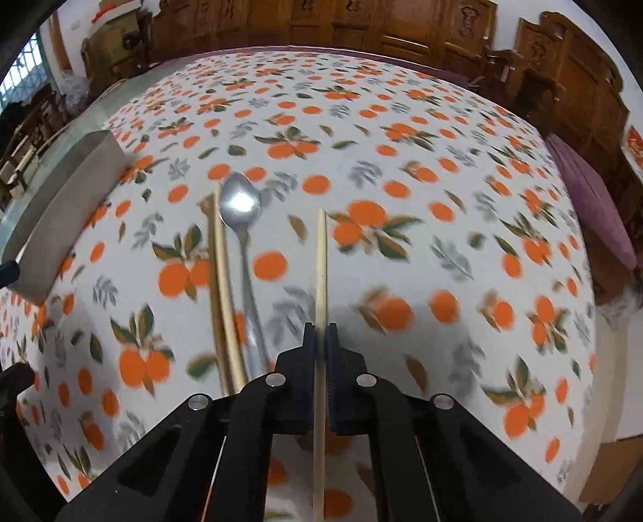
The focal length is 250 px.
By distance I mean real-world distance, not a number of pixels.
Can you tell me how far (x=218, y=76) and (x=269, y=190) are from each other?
37.3 centimetres

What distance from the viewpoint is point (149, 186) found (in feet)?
0.61

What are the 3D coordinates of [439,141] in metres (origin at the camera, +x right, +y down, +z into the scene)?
(0.128, -0.138, 0.216)

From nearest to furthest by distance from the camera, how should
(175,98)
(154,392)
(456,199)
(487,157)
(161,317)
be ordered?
(154,392) < (161,317) < (456,199) < (487,157) < (175,98)

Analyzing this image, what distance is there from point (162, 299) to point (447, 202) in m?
0.22

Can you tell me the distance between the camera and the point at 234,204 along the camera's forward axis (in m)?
0.16

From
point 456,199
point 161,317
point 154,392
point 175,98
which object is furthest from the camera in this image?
point 175,98

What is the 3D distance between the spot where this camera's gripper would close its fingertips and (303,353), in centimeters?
3.6

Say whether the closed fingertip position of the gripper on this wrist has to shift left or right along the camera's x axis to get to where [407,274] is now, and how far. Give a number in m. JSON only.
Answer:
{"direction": "right", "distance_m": 0.053}

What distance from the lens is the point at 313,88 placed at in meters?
0.27

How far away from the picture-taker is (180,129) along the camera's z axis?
234mm

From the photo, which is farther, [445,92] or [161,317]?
[445,92]

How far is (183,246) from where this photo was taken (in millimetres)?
156

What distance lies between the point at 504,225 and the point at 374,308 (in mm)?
145

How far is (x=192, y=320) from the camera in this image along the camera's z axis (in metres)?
0.13

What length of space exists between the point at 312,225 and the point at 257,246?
38 millimetres

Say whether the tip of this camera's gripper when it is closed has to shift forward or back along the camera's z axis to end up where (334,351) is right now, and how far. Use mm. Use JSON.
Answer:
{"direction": "back", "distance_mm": 32}

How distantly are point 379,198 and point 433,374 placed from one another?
125mm

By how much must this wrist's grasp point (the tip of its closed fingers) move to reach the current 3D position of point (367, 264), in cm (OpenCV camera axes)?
(2.8, -4.0, 2.0)

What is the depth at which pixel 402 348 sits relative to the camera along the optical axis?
12.6 cm

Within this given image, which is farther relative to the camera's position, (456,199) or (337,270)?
(456,199)

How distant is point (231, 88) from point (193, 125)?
0.381 feet

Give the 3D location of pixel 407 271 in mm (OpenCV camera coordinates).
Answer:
(54, 0, 147)

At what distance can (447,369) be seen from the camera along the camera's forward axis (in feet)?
0.39

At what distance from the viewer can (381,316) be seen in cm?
13.5

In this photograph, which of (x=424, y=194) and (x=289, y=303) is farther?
(x=424, y=194)

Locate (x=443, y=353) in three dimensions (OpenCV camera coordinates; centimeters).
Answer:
(7.1, 4.7, 12.4)
